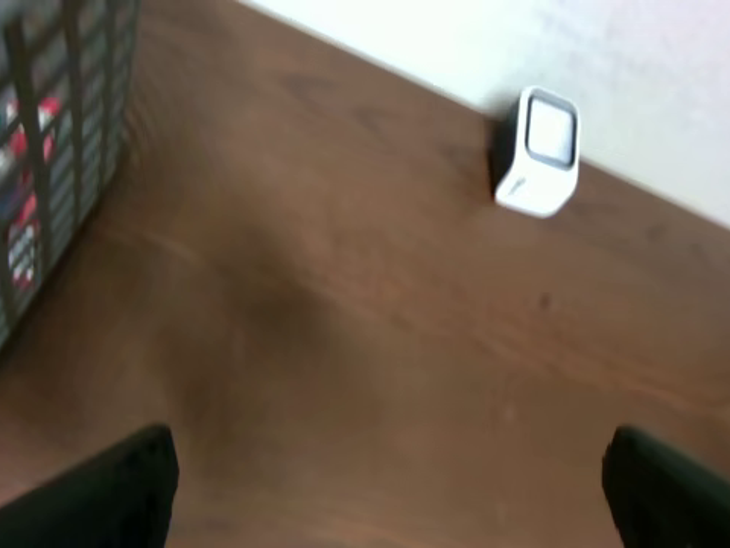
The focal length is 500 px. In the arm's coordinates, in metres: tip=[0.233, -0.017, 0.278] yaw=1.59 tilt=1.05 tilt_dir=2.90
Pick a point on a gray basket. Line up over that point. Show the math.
Gray basket: at (14, 66)
Going straight down, the gripper lands at: (204, 529)
Offset right in the image ≈ -0.113 m
Offset up in the image ≈ 0.127 m
Image right, in the arm's axes = (cos(yaw), sin(yaw)) = (cos(1.59), sin(1.59)) = (-0.019, 1.000)
Image up, in the arm's axes = (-sin(yaw), cos(yaw)) = (-1.000, -0.019)
Move = offset right * image right + offset up * image up = -0.113 * (-0.019, 1.000) + 0.127 * (-1.000, -0.019) = (-0.125, -0.115) m
Goal = tip + move = (0.233, -0.017) + (-0.125, -0.115) = (0.108, -0.132) m
Distance to move = sqrt((-0.125)^2 + (-0.115)^2) = 0.170 m
Lined up before moving (within 0.02 m)? 0.170 >= 0.02, so no
